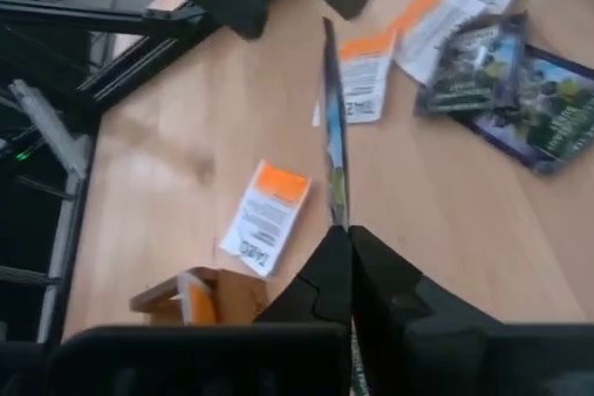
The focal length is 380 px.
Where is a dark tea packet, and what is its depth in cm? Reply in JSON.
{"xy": [577, 99], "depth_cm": 21.2}
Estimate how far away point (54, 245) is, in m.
2.245
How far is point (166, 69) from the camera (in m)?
0.510
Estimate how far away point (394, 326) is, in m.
0.060
